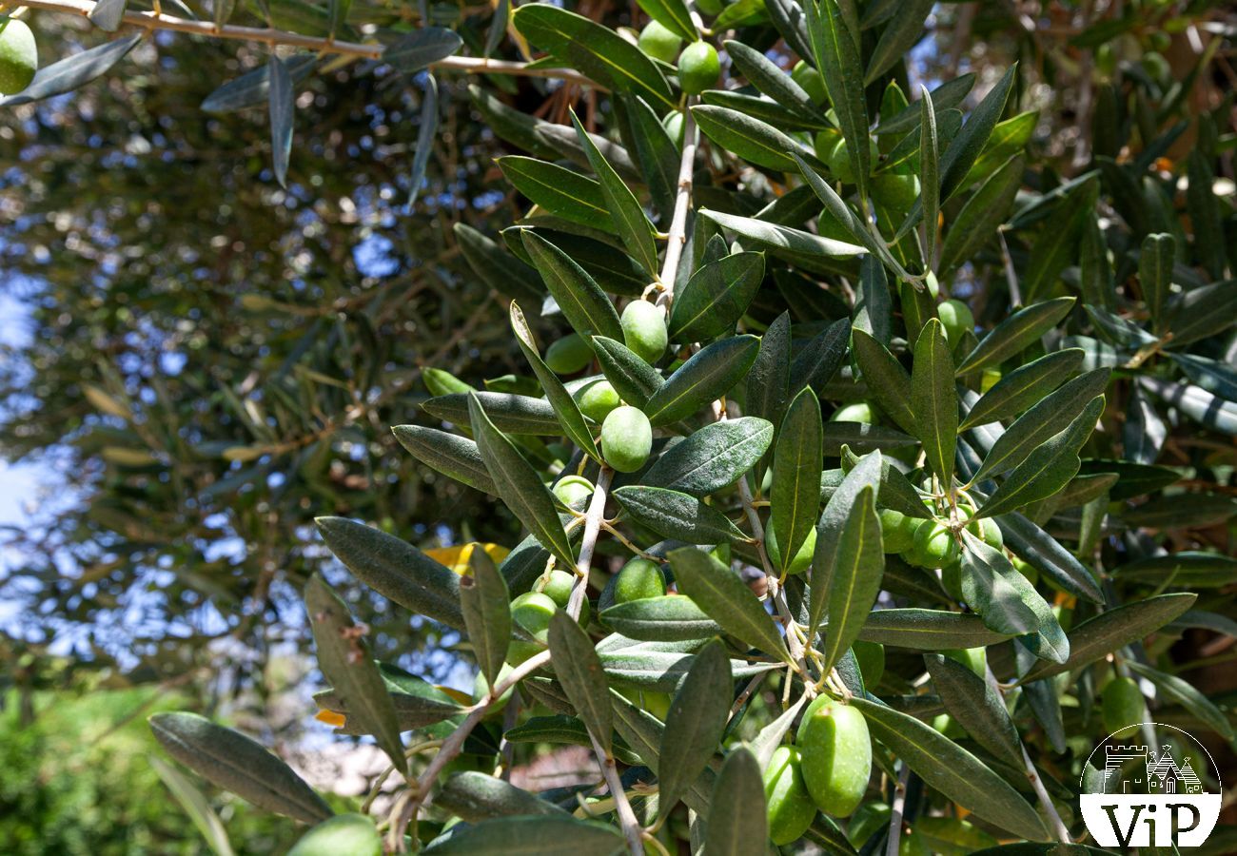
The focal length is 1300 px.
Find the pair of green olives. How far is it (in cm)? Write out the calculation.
Pixel: (817, 769)
Opposite edges: (775, 843), (854, 708)
Size in the image = √((854 - 775)² + (843 - 708)²) = 156 px
True size ≈ 3.7 cm
Depth = focal length · true size / size in the image = 1300 · 3.7 / 156 = 30.8 cm
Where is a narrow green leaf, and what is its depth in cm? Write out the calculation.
Pixel: (351, 668)
Opposite edges: (309, 579), (401, 769)
Size in the image = √((401 - 309)² + (769 - 579)²) = 211 px
True size ≈ 4.7 cm
Depth = focal length · true size / size in the image = 1300 · 4.7 / 211 = 29.0 cm
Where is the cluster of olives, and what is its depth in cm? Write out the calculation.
Pixel: (605, 398)
Opposite edges: (615, 469), (632, 301)
Size in the image = √((632 - 615)² + (469 - 301)²) = 169 px
True size ≈ 4.7 cm
Depth = focal length · true size / size in the image = 1300 · 4.7 / 169 = 36.2 cm
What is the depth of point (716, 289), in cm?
37.1
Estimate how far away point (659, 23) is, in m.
0.469
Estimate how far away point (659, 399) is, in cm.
34.9
